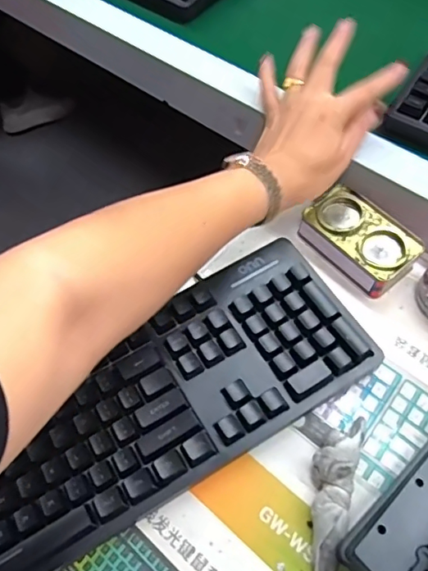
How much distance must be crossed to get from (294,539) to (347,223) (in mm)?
264

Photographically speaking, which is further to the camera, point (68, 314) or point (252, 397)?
point (252, 397)

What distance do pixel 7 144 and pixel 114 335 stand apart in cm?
145.1

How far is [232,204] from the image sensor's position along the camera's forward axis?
0.37 metres

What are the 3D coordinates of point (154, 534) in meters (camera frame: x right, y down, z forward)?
(-0.043, 0.178, 0.371)

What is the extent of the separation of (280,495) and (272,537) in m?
0.03

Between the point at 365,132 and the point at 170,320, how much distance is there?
0.24 meters

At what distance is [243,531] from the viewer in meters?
0.38

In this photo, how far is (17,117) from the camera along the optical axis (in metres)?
1.51

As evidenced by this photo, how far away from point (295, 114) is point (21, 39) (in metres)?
1.19

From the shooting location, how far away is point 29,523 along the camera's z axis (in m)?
0.34

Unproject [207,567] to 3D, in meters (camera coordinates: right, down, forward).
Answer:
(-0.006, 0.194, 0.362)

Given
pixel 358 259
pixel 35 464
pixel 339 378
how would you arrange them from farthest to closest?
pixel 358 259
pixel 339 378
pixel 35 464

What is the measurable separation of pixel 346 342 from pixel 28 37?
132.7 centimetres

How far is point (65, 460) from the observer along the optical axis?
1.198 feet

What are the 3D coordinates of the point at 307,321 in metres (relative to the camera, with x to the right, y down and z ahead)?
(0.074, 0.028, 0.421)

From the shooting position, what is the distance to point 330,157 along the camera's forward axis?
0.43m

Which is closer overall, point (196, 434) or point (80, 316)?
point (80, 316)

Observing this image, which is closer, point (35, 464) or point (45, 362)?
point (45, 362)

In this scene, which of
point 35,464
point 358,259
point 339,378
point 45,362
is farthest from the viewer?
point 358,259

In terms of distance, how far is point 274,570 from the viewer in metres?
0.36

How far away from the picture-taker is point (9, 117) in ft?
4.91

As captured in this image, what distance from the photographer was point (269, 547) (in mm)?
371
